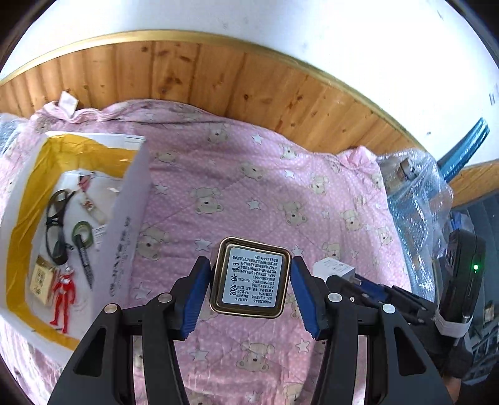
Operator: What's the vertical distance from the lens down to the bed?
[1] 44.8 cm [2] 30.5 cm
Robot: 2
